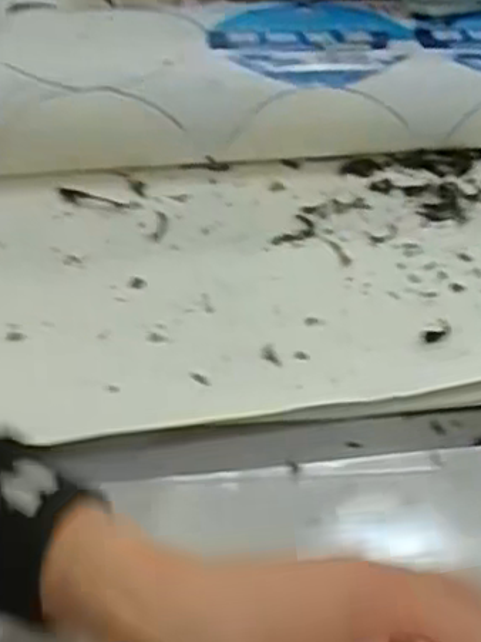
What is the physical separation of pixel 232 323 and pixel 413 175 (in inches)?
6.54

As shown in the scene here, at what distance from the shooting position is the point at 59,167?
608 millimetres

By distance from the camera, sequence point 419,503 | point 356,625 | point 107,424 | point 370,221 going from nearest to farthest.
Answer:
point 356,625, point 419,503, point 107,424, point 370,221

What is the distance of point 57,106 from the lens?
1.912ft

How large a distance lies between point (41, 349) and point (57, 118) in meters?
0.16

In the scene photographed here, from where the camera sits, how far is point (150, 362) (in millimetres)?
512

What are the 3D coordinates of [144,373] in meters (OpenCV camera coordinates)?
(-0.051, 0.029, 0.506)

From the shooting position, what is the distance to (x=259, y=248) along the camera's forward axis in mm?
561

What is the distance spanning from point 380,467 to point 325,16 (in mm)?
356

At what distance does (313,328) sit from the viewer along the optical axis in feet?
1.69

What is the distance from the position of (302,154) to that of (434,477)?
0.824ft

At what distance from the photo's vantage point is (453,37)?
626 mm

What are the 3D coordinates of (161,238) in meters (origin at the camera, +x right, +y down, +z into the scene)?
(-0.047, -0.050, 0.571)

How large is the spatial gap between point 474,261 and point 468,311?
0.04 metres

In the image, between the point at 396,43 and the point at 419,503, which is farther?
the point at 396,43

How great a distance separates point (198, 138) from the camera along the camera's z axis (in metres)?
0.59

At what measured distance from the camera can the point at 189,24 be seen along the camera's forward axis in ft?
2.12

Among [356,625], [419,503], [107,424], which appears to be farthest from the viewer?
[107,424]

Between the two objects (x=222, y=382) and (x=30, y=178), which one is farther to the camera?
(x=30, y=178)

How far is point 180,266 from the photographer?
21.97 inches

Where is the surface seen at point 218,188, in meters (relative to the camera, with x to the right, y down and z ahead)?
(-0.013, -0.084, 0.600)

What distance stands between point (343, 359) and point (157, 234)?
5.93 inches

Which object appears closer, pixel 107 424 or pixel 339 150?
pixel 107 424
